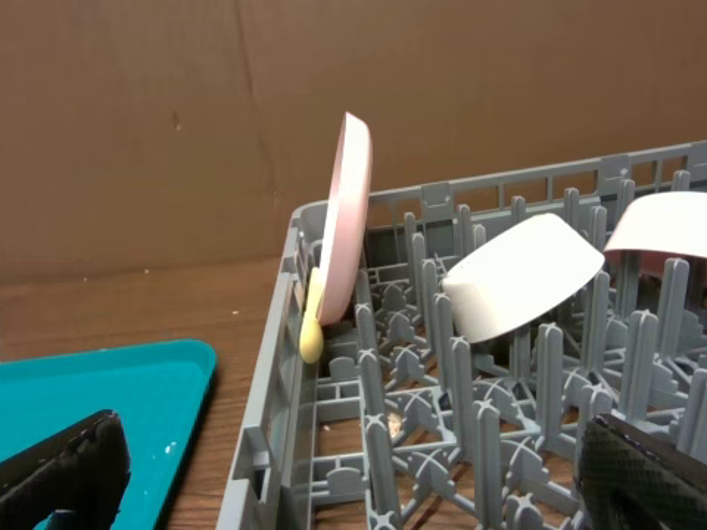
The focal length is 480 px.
[request] I'd like the distance from the camera to the surface at (170, 361). [inches]
[reply] 17.8 inches
[request] What is the distance between the camera and the surface at (672, 261) (inches)?
[reply] 12.1 inches
[request] Give me the range from the camera to the yellow spoon. [inches]
If something is missing from the image, reply "N/A".
[reply] 13.5 inches
